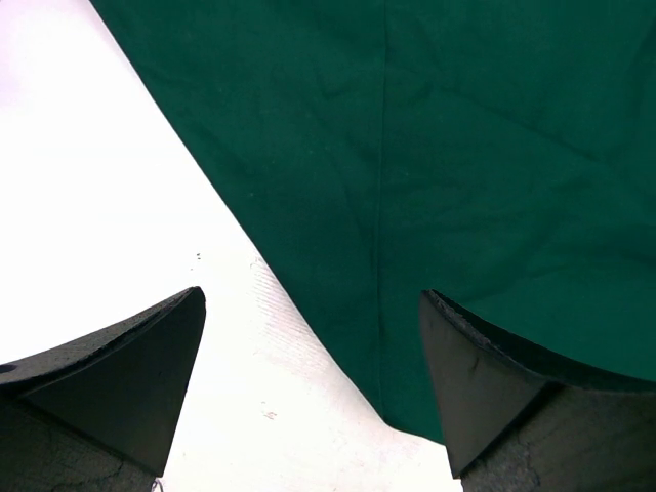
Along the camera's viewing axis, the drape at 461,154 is 282 mm out.
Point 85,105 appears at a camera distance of 271 mm.
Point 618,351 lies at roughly 308 mm from the camera.
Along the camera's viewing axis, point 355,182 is 284 mm out.
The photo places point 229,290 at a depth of 294 mm.
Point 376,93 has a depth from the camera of 274 mm.
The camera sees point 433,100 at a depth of 276 mm.
